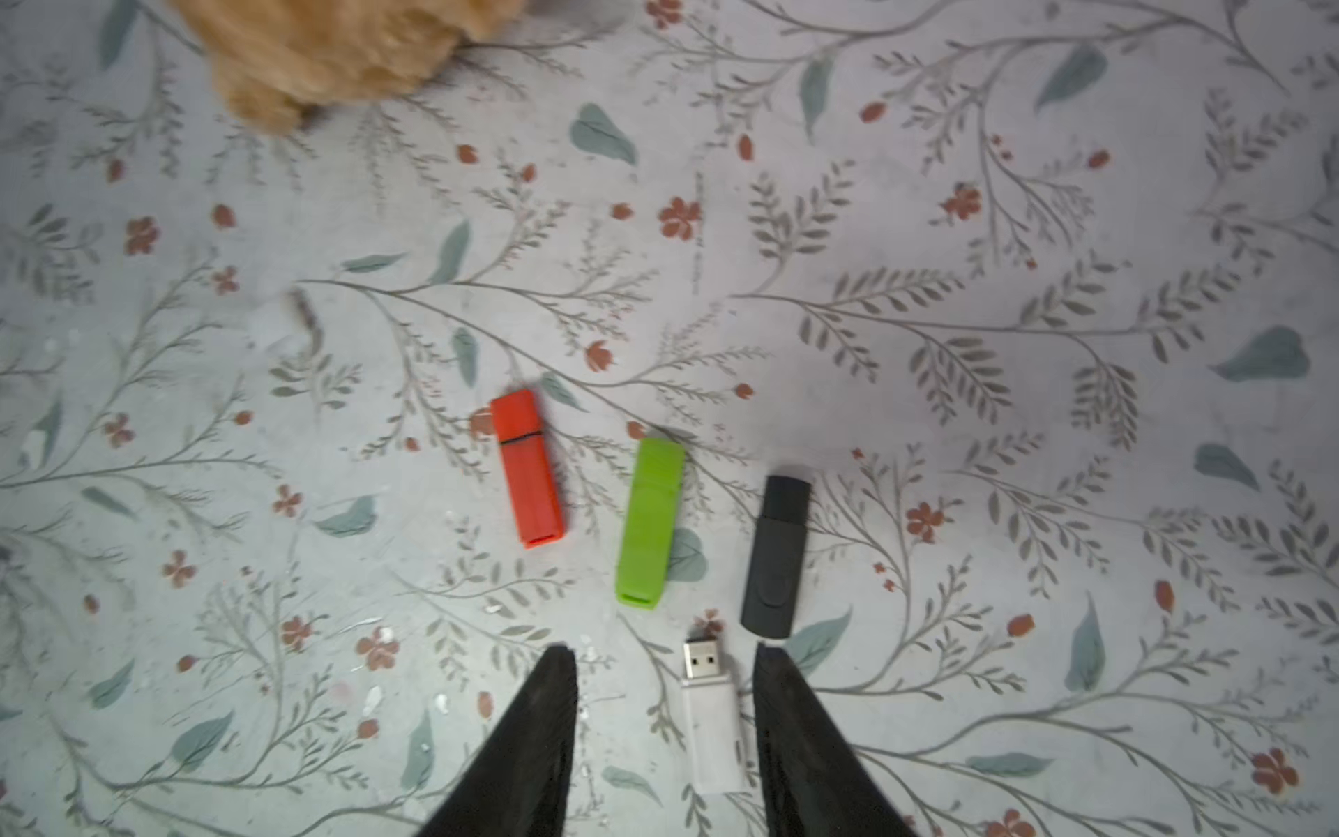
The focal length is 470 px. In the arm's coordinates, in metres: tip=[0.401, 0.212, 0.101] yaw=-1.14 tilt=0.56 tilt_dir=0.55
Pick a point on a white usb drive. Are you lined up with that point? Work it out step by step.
White usb drive: at (715, 718)
Spot straight below the gripper: (684, 573)
Error right in the picture ≈ 0.012 m
Error up in the picture ≈ -0.046 m
Picture right, in the arm's axes = (cos(yaw), sin(yaw)) = (cos(-1.14), sin(-1.14)) = (0.418, -0.909)
Picture up, in the arm's axes = (-sin(yaw), cos(yaw)) = (0.909, 0.418)
Move = error right × picture right + error up × picture up = 0.012 × (0.418, -0.909) + (-0.046) × (0.909, 0.418) = (-0.037, -0.030) m
Target = tip + move = (0.401, 0.212) + (-0.037, -0.030) = (0.364, 0.182) m
Distance to move = √((-0.037)² + (-0.030)²) = 0.048 m
Lined up (within 0.02 m)? 0.048 ≥ 0.02, so no
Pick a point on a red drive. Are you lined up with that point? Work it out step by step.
Red drive: at (529, 470)
Spot straight below the gripper: (684, 573)
Error right in the picture ≈ -0.059 m
Error up in the picture ≈ 0.037 m
Picture right, in the arm's axes = (cos(yaw), sin(yaw)) = (cos(-1.14), sin(-1.14)) = (0.418, -0.909)
Picture up, in the arm's axes = (-sin(yaw), cos(yaw)) = (0.909, 0.418)
Move = error right × picture right + error up × picture up = -0.059 × (0.418, -0.909) + 0.037 × (0.909, 0.418) = (0.009, 0.069) m
Target = tip + move = (0.401, 0.212) + (0.009, 0.069) = (0.410, 0.281) m
Distance to move = √(0.009² + 0.069²) = 0.070 m
Lined up (within 0.02 m)? 0.070 ≥ 0.02, so no
